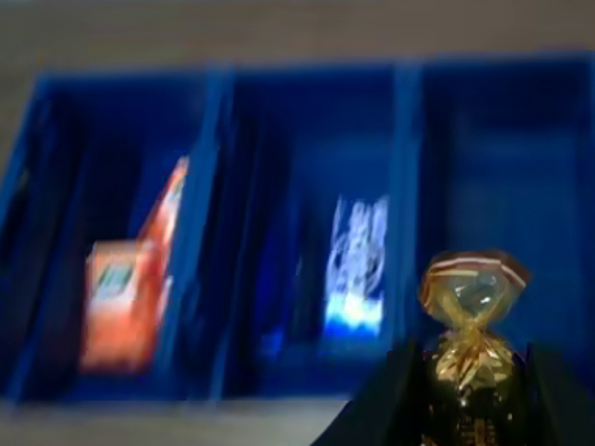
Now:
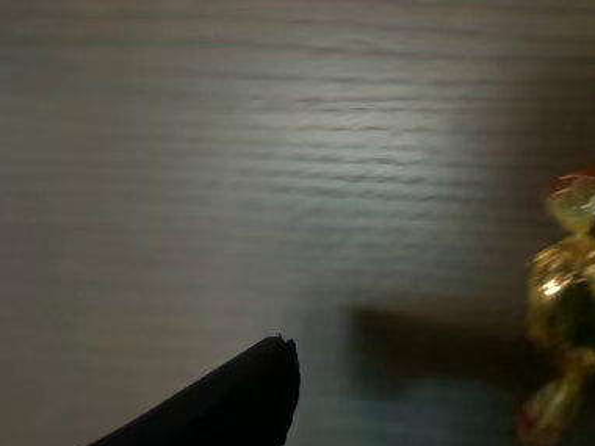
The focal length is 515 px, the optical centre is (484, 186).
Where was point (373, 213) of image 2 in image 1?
out of view
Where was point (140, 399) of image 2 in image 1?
out of view
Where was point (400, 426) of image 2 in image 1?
out of view
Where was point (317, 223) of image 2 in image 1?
out of view
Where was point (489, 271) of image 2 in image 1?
out of view
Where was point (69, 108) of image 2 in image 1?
out of view
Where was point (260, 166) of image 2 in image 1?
out of view
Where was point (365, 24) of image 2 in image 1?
out of view
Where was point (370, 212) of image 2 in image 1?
out of view
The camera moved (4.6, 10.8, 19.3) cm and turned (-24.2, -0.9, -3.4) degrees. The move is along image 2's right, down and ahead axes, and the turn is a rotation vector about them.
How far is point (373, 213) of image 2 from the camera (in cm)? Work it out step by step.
In image 1: out of view, so can't triangulate
Estimated depth: about 11.5 cm
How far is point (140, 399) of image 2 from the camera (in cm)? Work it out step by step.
In image 1: out of view, so can't triangulate
Estimated depth: about 12.1 cm
